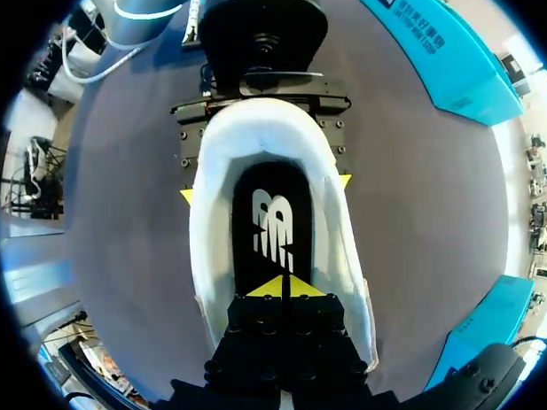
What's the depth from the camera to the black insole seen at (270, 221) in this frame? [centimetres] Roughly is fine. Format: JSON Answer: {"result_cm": 13}
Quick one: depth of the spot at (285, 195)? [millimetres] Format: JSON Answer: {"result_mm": 130}
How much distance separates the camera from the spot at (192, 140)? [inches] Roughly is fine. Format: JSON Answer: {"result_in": 5}
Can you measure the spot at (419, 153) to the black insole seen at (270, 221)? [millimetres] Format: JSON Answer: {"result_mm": 205}
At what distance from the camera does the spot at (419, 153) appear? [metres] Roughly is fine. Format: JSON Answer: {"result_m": 0.18}
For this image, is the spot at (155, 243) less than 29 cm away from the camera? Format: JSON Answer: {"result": true}
